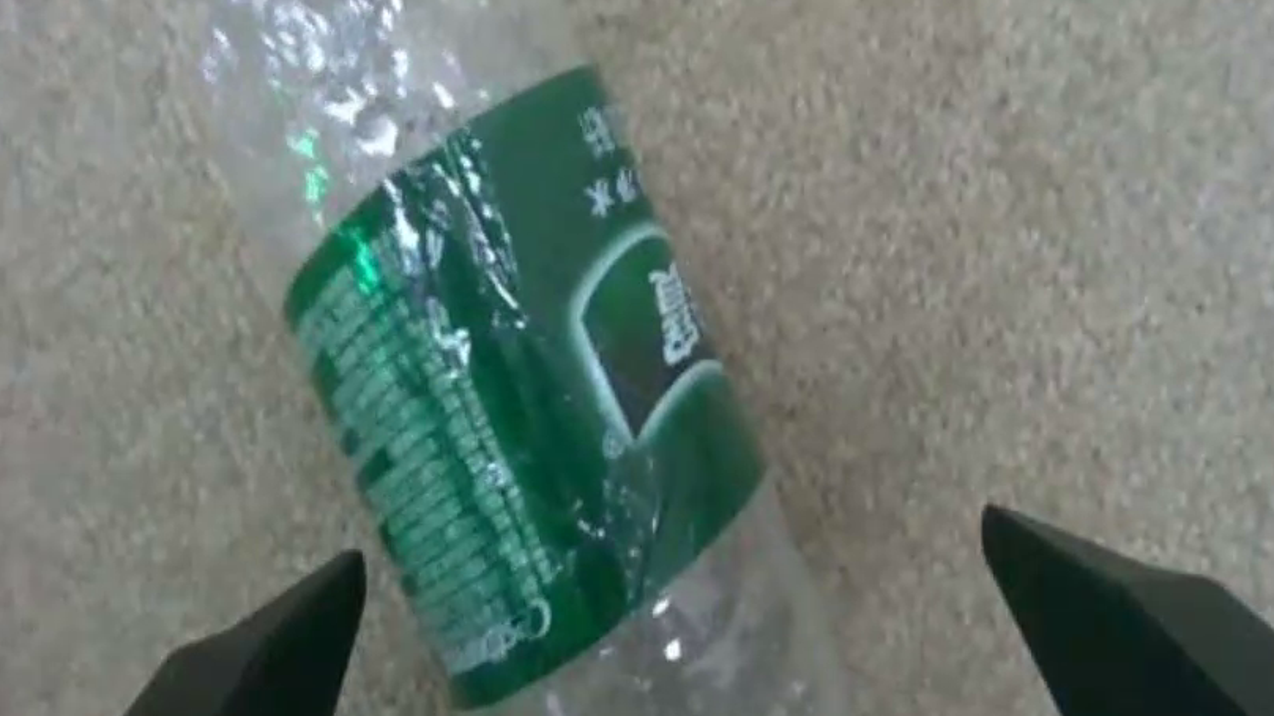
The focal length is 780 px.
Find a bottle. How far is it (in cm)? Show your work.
Location: (481, 289)
Edge pixels: (388, 549), (736, 405)
Size in the image = sqrt((736 - 388)^2 + (549 - 405)^2) = 377 px
Actual size ≈ 5.8 cm
Distance from the camera = focal length * actual size / size in the image = 780 * 5.8 / 377 = 12.0 cm
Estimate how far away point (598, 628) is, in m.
0.115
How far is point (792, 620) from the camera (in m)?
0.134
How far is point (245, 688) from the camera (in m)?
0.090
